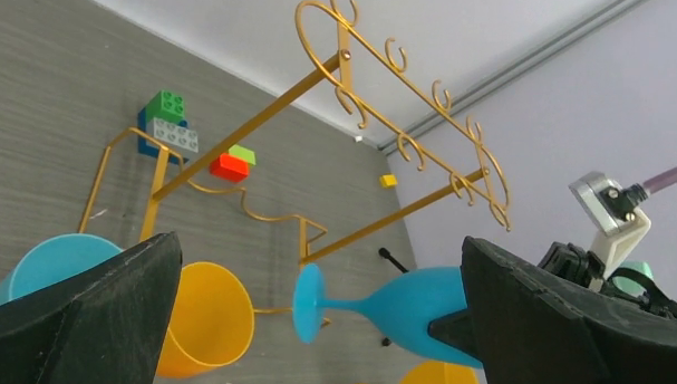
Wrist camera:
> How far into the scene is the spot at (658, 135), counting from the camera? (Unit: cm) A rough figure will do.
The depth is 83 cm.
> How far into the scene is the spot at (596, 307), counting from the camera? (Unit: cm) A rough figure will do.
The depth is 9 cm.
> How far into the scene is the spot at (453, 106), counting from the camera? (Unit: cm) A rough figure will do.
The depth is 108 cm.
